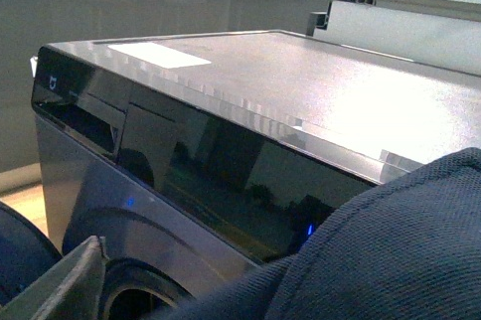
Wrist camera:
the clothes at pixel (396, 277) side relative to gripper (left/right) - Right.
